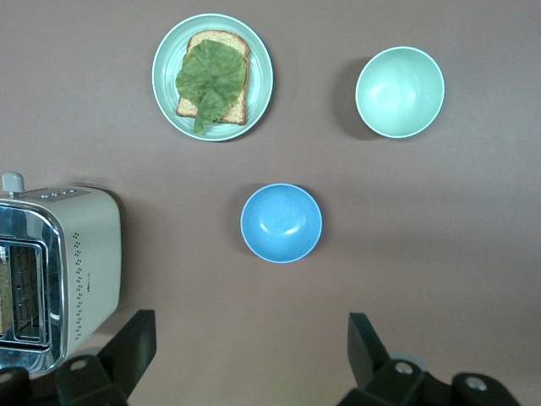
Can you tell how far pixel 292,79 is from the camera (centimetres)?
55.2 cm.
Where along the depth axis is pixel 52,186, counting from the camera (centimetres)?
59.9 cm.
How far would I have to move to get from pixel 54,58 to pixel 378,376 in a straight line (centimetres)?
68.6 cm.
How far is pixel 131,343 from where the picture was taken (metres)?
0.125 m.
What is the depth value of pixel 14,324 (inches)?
18.3 in.
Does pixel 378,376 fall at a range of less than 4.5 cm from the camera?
No.
